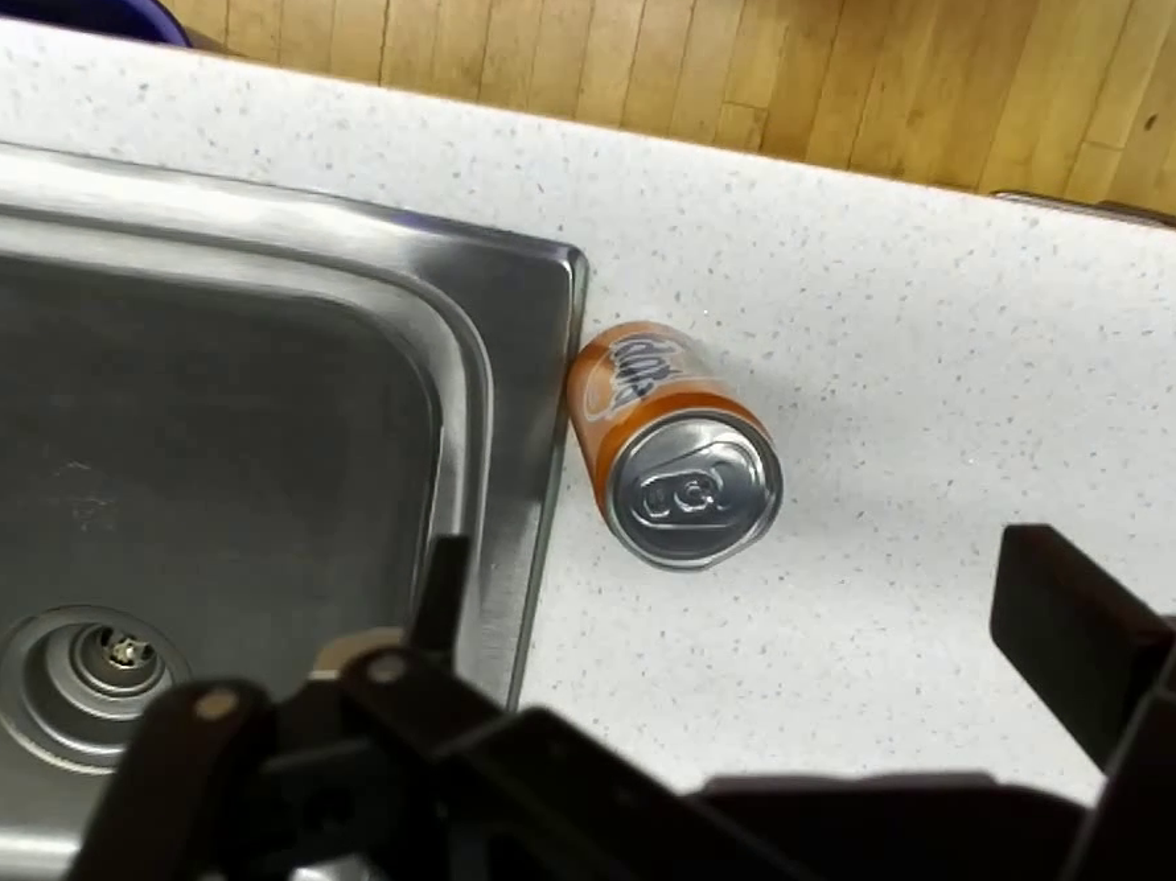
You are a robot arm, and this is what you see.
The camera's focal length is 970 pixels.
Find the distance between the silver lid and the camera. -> around 11.3 inches
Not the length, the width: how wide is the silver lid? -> around 2.1 inches
